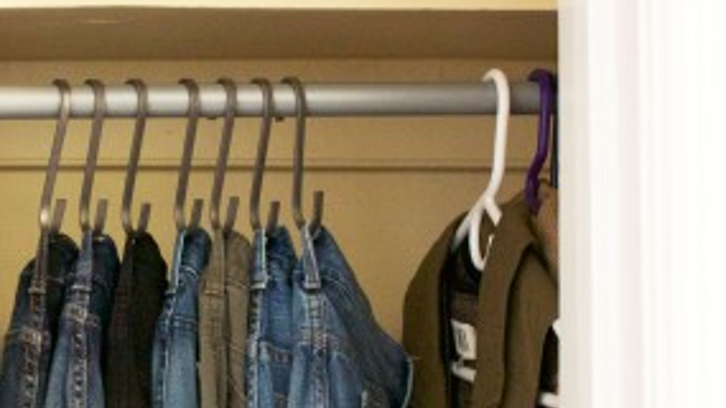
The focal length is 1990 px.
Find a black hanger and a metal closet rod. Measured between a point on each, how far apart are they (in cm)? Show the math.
Black hanger: at (133, 164), depth ≈ 156.6 cm
Metal closet rod: at (164, 98), depth ≈ 156.6 cm
Offset in the image plane ≈ 5.7 cm
Depth offset = 156.6 − 156.6 = 0.0 cm
Distance = √(offset in the image plane² + depth offset²) = √(5.7² + 0.0²) = 5.7 cm
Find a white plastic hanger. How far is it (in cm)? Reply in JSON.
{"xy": [492, 184], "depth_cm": 152.8}
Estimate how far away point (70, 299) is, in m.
1.509
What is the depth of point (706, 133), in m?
1.052
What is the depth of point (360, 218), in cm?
185.7
